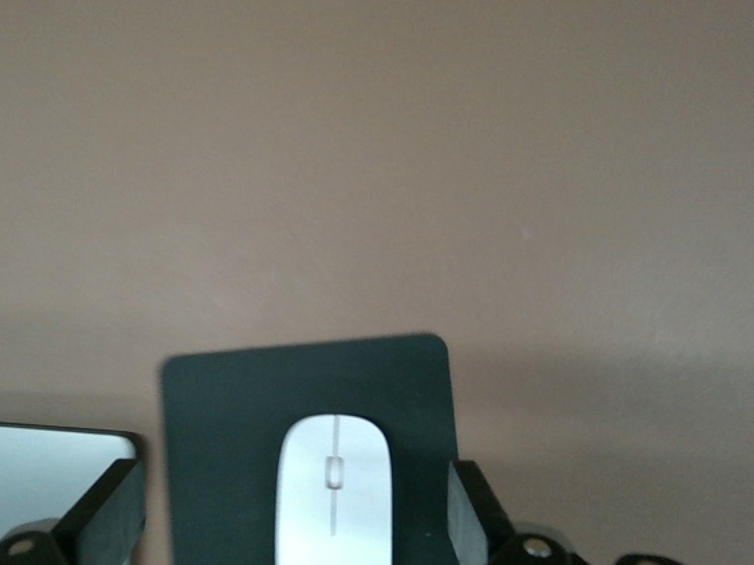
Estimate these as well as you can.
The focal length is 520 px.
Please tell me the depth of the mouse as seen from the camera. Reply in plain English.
The camera depth at the mouse is 0.260 m.
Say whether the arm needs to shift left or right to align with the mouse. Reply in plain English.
Relative to my fingers, the mouse is on my right.
